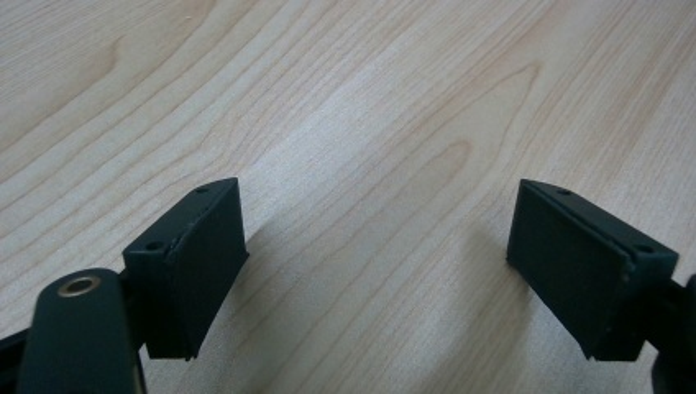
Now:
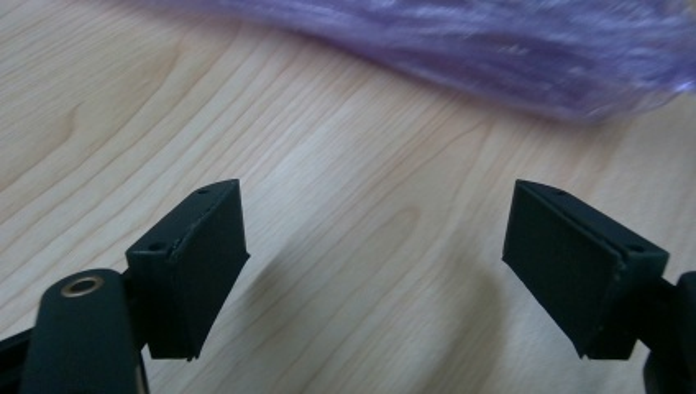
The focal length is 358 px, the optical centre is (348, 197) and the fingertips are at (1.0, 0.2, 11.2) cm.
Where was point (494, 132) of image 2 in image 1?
[543, 73]
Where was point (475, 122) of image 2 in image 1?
[522, 64]
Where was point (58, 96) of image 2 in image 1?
[98, 29]
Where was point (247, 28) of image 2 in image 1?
out of view
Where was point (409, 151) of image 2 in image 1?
[460, 88]
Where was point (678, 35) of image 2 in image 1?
out of view
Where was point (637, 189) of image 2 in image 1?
[687, 130]
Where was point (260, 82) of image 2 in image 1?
[304, 22]
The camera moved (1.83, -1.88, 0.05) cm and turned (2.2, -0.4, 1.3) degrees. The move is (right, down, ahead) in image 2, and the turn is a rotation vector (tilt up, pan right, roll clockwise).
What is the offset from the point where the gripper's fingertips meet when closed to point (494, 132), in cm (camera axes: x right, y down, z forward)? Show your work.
Match in image 1: (543, 73)
Lens distortion: small
With the camera's turn undone = (543, 73) rotated by (-2.2, 0.4, -1.3) degrees = (541, 83)
Shift in y = 83 − 132 = -49 px
Pixels from centre = 83 − 197 = -114 px
Depth = (focal length × move down − pixels from centre × move ahead) ÷ shift = (358 × (-1.88) − (-114) × 0.05) ÷ (-49) = (-673.04 − (-5.7)) ÷ (-49) = -667.34 ÷ (-49) = 13.6 cm
Right of the camera = (x − centre x) × depth ÷ focal length = (494 − 348) × 13.6 ÷ 358 = 5.5 cm
Down from the camera = (y − centre y) × depth ÷ focal length = (132 − 197) × 13.6 ÷ 358 = -2.5 cm
From the fingertips = (right, down, depth) − fingertips = (5.5, -2.5, 13.6) − (1.0, 0.2, 11.2) = (4.5, -2.7, 2.4) cm
Between the fingers? no
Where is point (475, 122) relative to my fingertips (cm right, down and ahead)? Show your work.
Match in image 1: (522, 64)
Lens distortion: small
With the camera's turn undone = (522, 64) rotated by (-2.2, 0.4, -1.3) degrees = (520, 75)
Shift in y = 75 − 122 = -47 px
Pixels from centre = 75 − 197 = -122 px
Depth = (focal length × move down − pixels from centre × move ahead) ÷ shift = (358 × (-1.88) − (-122) × 0.05) ÷ (-47) = (-673.04 − (-6.1)) ÷ (-47) = -666.94 ÷ (-47) = 14.2 cm
Right of the camera = (x − centre x) × depth ÷ focal length = (475 − 348) × 14.2 ÷ 358 = 5.0 cm
Down from the camera = (y − centre y) × depth ÷ focal length = (122 − 197) × 14.2 ÷ 358 = -3.0 cm
From the fingertips = (right, down, depth) − fingertips = (5.0, -3.0, 14.2) − (1.0, 0.2, 11.2) = (4.0, -3.2, 3.0) cm
Between the fingers? no
